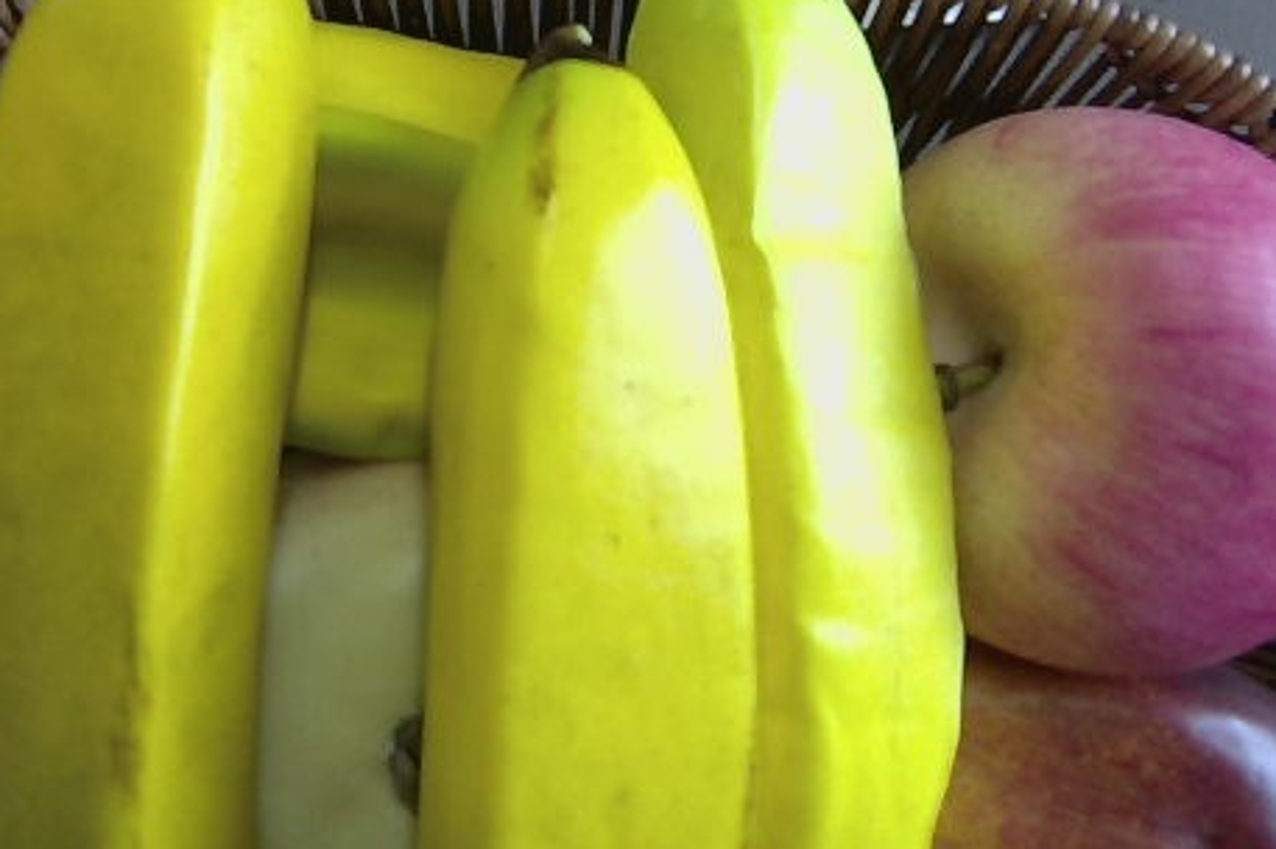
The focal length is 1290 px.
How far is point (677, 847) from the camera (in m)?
0.14
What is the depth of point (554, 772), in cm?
14.1
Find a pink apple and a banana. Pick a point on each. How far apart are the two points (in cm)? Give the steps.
Pink apple: pixel (1171, 333), depth ≈ 16.3 cm
Banana: pixel (587, 654), depth ≈ 14.2 cm
Gap across the image ≈ 8.2 cm
Depth gap = 16.3 − 14.2 = 2.1 cm
Distance = √(gap across the image² + depth gap²) = √(8.2² + 2.1²) = 8.5 cm
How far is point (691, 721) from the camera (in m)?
0.14
